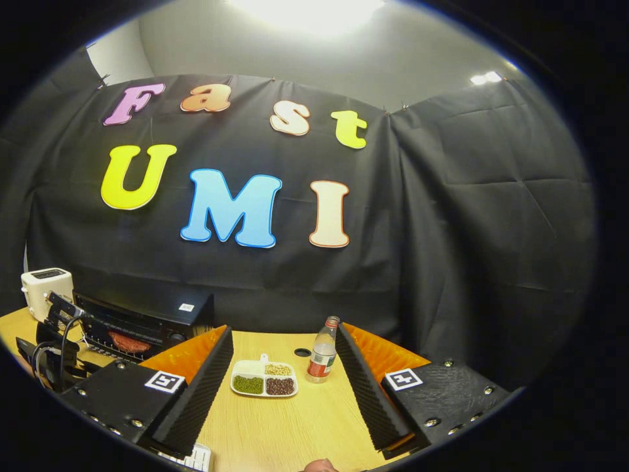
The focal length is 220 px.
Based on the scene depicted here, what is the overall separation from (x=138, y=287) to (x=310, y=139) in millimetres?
856

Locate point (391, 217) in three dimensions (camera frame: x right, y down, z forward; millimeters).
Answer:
(338, -92, 879)

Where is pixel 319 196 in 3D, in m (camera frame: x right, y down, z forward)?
(0.021, -0.168, 0.781)

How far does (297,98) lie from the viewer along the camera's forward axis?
80.7cm

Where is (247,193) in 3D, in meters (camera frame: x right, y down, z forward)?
(-0.228, -0.168, 0.691)

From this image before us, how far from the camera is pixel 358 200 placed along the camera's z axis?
83.8cm

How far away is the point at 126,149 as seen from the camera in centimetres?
51.4

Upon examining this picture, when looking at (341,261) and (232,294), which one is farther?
(341,261)

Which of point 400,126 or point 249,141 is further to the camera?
point 400,126

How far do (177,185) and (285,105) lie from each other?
61.9cm

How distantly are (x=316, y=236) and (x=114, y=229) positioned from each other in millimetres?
763

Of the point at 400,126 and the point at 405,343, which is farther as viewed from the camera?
the point at 400,126

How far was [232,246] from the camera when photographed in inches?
26.04

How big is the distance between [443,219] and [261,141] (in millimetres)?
779

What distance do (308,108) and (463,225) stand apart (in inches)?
33.42

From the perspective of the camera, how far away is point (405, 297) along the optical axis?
30.53 inches

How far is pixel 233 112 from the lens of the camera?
68.8cm

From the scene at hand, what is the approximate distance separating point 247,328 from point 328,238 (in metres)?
0.466

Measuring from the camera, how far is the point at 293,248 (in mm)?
730

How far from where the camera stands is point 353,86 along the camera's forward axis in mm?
983

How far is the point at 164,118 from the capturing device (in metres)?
0.574
